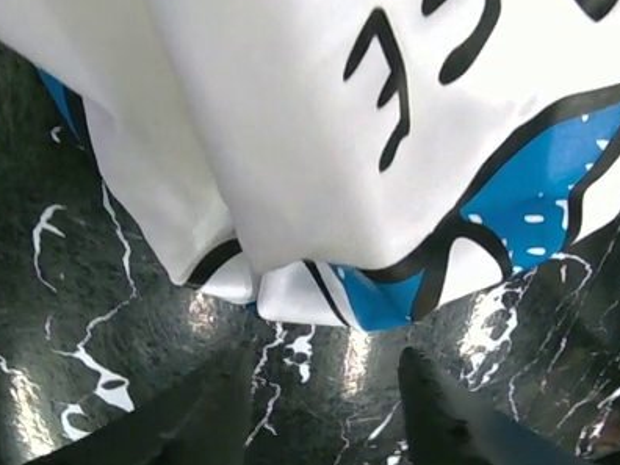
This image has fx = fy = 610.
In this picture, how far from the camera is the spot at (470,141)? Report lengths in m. Roughly 0.142 m.
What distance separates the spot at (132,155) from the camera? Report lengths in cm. About 13.7 cm from the camera.
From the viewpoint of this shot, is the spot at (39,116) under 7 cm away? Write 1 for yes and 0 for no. 0
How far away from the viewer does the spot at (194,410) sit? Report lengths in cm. It's about 9.6 cm away.
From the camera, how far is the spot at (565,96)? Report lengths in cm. 14.5 cm, roughly.
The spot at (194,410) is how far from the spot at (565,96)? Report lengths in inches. Just about 4.4 in.
